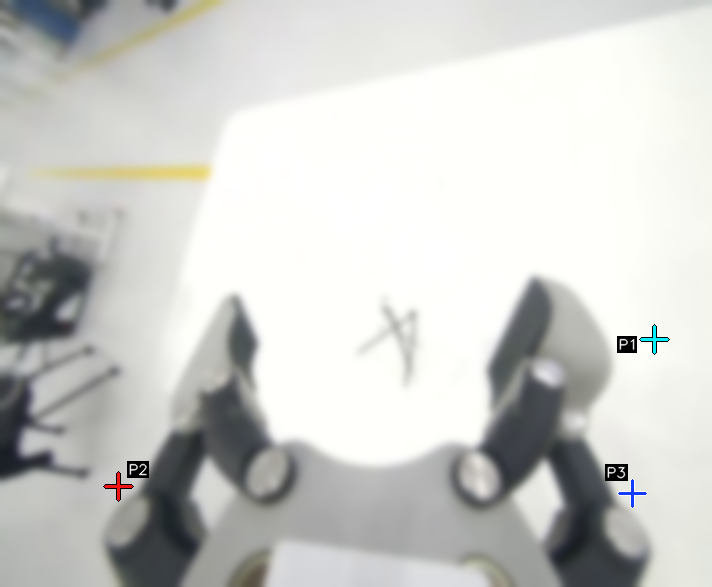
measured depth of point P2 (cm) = 178
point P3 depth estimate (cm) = 23
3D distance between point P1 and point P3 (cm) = 13
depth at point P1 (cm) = 23
